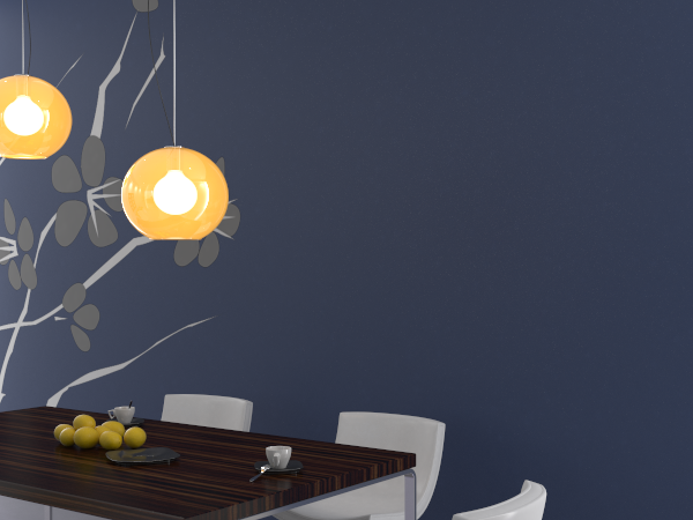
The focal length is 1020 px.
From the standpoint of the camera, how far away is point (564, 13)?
4266 mm

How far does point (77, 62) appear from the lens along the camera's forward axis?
610cm

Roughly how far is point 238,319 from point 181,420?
0.64 metres

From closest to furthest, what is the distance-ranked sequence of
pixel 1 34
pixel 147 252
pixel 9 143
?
pixel 9 143
pixel 147 252
pixel 1 34

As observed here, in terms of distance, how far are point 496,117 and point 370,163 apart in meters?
0.68

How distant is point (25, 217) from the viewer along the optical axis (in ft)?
21.0

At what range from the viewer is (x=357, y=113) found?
16.0 feet

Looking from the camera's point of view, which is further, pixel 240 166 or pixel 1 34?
pixel 1 34

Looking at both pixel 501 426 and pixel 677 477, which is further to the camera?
pixel 501 426

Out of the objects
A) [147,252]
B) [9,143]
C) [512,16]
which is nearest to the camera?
[9,143]

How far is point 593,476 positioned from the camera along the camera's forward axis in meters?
4.18

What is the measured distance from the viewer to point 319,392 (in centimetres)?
502

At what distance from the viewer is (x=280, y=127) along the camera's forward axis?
5170mm

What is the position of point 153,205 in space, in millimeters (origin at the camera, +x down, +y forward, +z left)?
(-176, 3296, 622)

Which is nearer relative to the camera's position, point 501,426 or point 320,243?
point 501,426

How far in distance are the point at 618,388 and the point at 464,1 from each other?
1.80 m

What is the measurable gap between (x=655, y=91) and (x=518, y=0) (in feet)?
2.44

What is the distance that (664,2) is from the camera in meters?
4.02

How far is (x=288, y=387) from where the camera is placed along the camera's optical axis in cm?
514

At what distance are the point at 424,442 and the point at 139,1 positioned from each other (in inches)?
122

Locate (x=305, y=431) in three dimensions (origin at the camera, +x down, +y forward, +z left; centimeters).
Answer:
(85, 507, 20)

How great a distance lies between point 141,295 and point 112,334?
338mm

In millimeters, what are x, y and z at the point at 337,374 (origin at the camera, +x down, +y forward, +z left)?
(558, 4952, 42)
